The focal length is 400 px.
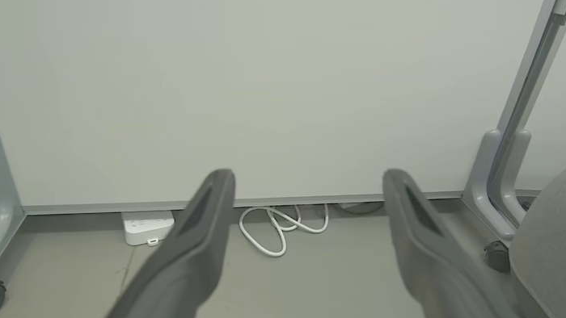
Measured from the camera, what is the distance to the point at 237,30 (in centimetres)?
64.2

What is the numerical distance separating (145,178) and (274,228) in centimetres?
28.0

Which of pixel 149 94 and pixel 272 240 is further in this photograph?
pixel 272 240

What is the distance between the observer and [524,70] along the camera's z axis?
74.7cm

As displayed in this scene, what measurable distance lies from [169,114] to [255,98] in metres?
0.151

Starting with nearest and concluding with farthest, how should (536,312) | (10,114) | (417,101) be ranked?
(536,312) → (10,114) → (417,101)

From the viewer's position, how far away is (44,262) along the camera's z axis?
0.753 m

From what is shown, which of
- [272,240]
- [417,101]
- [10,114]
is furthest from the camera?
[272,240]

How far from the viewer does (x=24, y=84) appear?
2.124 ft

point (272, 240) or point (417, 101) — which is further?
point (272, 240)

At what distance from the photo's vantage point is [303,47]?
66.8cm

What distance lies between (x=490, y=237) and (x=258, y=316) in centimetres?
56.4

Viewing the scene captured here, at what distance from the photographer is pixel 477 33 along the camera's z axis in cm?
69.2

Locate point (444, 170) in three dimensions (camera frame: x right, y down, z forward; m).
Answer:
(0.362, 0.026, 0.852)

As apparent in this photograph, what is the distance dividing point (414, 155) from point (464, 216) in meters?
0.258

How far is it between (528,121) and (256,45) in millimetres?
611

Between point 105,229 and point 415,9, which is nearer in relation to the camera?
point 415,9

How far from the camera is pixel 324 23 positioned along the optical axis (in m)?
0.651

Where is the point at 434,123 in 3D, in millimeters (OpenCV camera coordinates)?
(312, -74, 783)

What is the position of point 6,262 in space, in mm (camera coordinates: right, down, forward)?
(-492, 187, 746)

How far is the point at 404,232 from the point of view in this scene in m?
0.081

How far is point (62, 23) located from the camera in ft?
1.992

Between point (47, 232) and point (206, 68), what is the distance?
0.473 m
